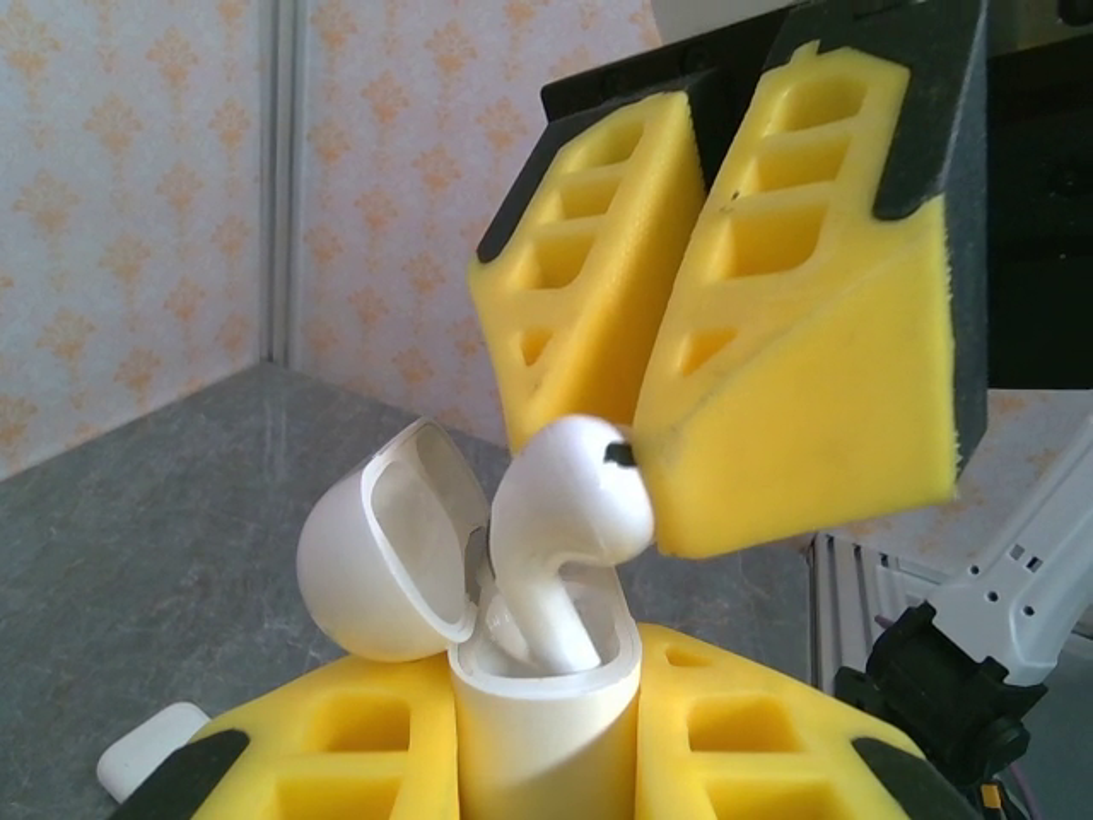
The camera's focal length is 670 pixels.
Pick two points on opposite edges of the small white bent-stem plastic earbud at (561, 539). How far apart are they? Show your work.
Actual size ≈ 1.4 cm
Edges: (493, 508), (617, 564)
Apparent size = √((617 - 493)² + (564 - 508)²) = 136 px
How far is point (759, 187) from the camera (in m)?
0.080
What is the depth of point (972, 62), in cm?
7.3
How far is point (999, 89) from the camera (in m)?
0.101
